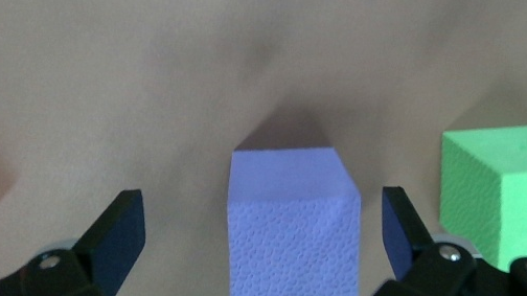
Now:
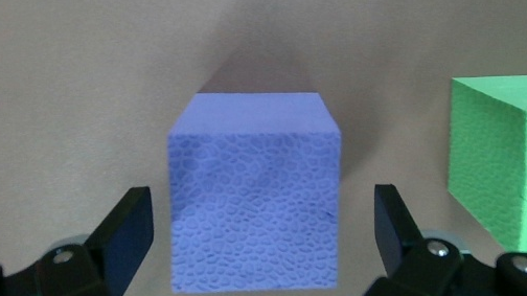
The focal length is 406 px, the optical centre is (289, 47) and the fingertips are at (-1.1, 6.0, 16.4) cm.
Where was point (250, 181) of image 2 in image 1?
[291, 236]
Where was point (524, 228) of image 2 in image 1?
[500, 261]
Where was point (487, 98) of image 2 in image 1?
[471, 157]
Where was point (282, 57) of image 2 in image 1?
[304, 119]
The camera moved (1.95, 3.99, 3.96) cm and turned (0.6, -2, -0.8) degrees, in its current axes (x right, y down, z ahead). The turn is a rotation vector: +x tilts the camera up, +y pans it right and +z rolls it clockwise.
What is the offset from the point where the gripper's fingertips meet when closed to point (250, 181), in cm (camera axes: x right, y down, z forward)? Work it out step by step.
Same point in image 1: (291, 236)
Lens distortion: small
Corrected for the turn = (291, 236) rotated by (-0.6, 2, 0.8) degrees = (303, 241)
Shift in y = 241 - 181 = 60 px
Pixels from centre = 241 - 47 = 194 px
Depth = (focal length * move down - pixels from centre * move ahead) / shift = (406 * 3.99 - 194 * 3.96) / 60 = (1619.94 - 768.24) / 60 = 851.7 / 60 = 14.2 cm
Right of the camera = (x - centre x) * depth / focal length = (250 - 289) * 14.2 / 406 = -1.4 cm
Down from the camera = (y - centre y) * depth / focal length = (181 - 47) * 14.2 / 406 = 4.7 cm
Offset = (right, down, depth) - fingertips = (-1.4, 4.7, 14.2) - (-1.1, 6.0, 16.4) = (-0.3, -1.3, -2.2) cm
Between the fingers? maybe
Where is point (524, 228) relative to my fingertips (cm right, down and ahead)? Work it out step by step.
Same point in image 1: (500, 261)
Lens distortion: small
Corrected for the turn = (500, 261) rotated by (-0.6, 2, 0.8) degrees = (516, 274)
Shift in y = 274 - 228 = 46 px
Pixels from centre = 274 - 47 = 227 px
Depth = (focal length * move down - pixels from centre * move ahead) / shift = (406 * 3.99 - 227 * 3.96) / 46 = (1619.94 - 898.92) / 46 = 721.02 / 46 = 15.7 cm
Right of the camera: about 9.2 cm
Down from the camera: about 7.1 cm
Offset = (right, down, depth) - fingertips = (9.2, 7.1, 15.7) - (-1.1, 6.0, 16.4) = (10.3, 1.1, -0.7) cm
Between the fingers? no
